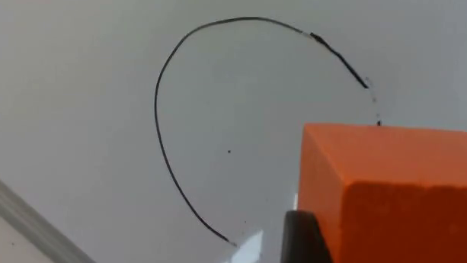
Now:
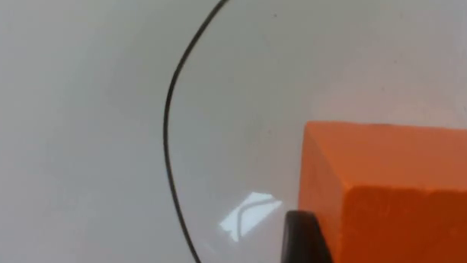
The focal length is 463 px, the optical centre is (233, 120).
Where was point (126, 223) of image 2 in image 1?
[133, 154]
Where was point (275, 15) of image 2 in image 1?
[210, 44]
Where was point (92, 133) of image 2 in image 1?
[117, 105]
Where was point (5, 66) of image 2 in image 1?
[74, 70]
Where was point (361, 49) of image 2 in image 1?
[252, 61]
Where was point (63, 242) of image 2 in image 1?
[97, 166]
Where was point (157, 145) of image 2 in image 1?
[151, 111]
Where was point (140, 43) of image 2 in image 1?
[144, 58]
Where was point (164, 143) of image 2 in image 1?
[155, 109]
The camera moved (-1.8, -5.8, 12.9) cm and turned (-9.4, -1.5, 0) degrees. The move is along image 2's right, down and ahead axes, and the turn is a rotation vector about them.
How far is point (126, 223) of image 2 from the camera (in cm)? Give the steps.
Same point in image 1: (133, 154)
Lens distortion: small
Without the rotation = (133, 154) rotated by (9.4, 1.5, 0) degrees = (146, 78)
Disparity in y = 78 − 223 = -145 px
Pixels from centre = 78 − 120 = -42 px
Depth = (focal length × move down − pixels from centre × move ahead) / disparity = (463 × (-5.8) − (-42) × 12.9) / (-145) = (-2685.4 − (-541.8)) / (-145) = -2143.6 / (-145) = 14.8 cm
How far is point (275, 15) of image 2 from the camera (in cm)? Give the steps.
Same point in image 1: (210, 44)
Lens distortion: small
Without the rotation = (210, 44) rotated by (9.4, 1.5, 0) degrees = (221, -37)
Disparity in x = 221 − 275 = -54 px
Pixels from centre = 221 − 233 = -12 px
Depth = (focal length × move right − pixels from centre × move ahead) / disparity = (463 × (-1.8) − (-12) × 12.9) / (-54) = (-833.4 − (-154.8)) / (-54) = -678.6 / (-54) = 12.6 cm
